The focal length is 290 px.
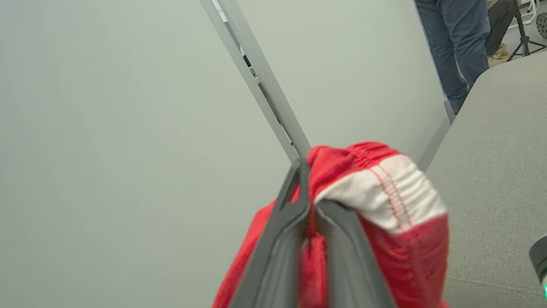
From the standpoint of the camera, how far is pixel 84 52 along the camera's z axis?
50.1 cm

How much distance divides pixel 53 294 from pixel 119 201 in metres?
0.17

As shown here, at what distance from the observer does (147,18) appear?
0.56 m

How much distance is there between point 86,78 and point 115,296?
374mm

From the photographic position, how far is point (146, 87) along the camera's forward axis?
55.5cm

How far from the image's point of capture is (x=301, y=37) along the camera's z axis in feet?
2.61

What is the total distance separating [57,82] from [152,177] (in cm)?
20.8

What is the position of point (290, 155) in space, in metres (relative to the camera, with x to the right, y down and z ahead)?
(0.045, 0.003, 0.739)

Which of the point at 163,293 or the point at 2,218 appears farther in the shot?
the point at 163,293

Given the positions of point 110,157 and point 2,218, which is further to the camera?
point 110,157

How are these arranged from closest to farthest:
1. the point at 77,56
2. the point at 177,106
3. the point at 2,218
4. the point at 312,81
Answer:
the point at 2,218 < the point at 77,56 < the point at 177,106 < the point at 312,81

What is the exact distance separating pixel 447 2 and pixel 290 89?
1099 millimetres

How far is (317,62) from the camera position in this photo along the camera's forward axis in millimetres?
824

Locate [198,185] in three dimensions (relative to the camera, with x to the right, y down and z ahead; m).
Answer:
(-0.153, 0.065, 0.603)

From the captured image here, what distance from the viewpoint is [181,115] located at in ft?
1.94

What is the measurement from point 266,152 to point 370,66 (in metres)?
0.54

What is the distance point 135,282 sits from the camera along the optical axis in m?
0.52

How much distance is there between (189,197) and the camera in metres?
0.59

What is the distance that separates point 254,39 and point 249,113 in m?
0.18

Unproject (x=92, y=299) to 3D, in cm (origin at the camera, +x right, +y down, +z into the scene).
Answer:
(-30.2, 24.4, 47.9)

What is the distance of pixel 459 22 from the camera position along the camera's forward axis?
132.8 cm

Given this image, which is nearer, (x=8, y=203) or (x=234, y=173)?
(x=8, y=203)

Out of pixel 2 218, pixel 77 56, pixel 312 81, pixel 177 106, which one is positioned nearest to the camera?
pixel 2 218
